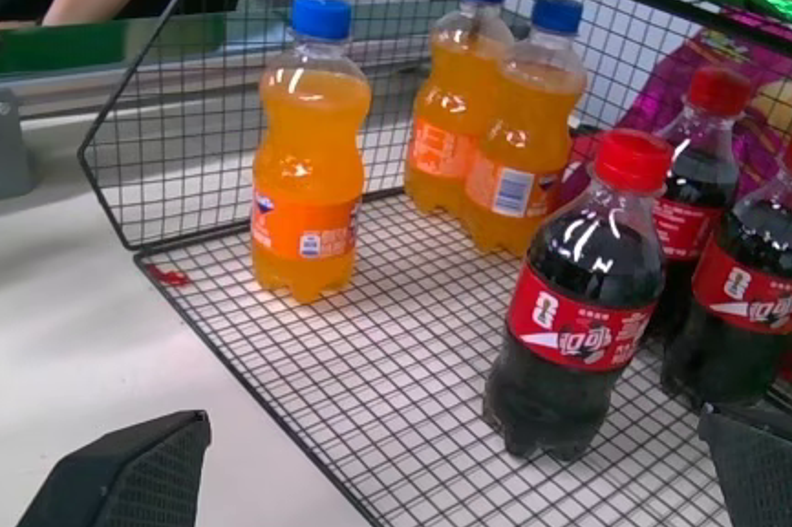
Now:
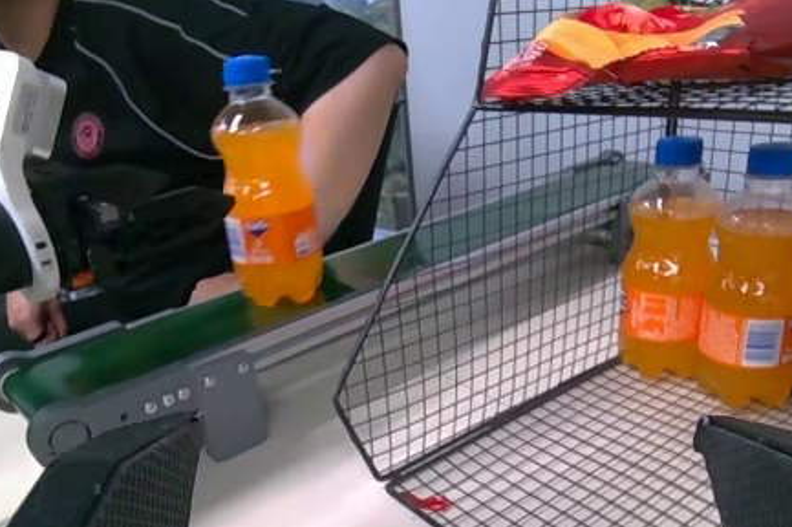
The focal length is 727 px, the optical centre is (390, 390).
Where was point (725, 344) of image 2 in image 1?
[482, 188]
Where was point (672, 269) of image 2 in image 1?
[459, 107]
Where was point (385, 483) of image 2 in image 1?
[133, 253]
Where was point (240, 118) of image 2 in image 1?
out of view
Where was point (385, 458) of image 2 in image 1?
[135, 228]
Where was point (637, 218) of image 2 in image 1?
[435, 47]
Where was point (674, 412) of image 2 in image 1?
[430, 246]
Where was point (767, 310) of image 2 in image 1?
[522, 162]
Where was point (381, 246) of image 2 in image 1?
[200, 22]
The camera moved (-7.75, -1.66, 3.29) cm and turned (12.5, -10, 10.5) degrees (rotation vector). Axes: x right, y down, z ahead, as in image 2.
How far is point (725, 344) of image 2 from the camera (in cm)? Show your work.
Match in image 1: (482, 188)
Lens distortion: small
Corrected for the turn = (482, 188) rotated by (-12.5, 10, -10.5) degrees = (584, 322)
Disparity in x = 584 - 725 = -141 px
Pixels from centre = 584 - 390 = 194 px
Depth = (focal length · move right - pixels from centre · move ahead) / disparity = (727 · (-7.75) - 194 · 3.29) / (-141) = (-5634.25 - 638.26) / (-141) = -6272.51 / (-141) = 44.5 cm
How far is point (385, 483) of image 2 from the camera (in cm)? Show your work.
Match in image 1: (133, 253)
Lens distortion: small
Corrected for the turn = (133, 253) rotated by (-12.5, 10, -10.5) degrees = (265, 450)
Disparity in x = 265 - 385 = -120 px
Pixels from centre = 265 - 390 = -125 px
Depth = (focal length · move right - pixels from centre · move ahead) / disparity = (727 · (-7.75) - (-125) · 3.29) / (-120) = (-5634.25 - (-411.25)) / (-120) = -5223 / (-120) = 43.5 cm
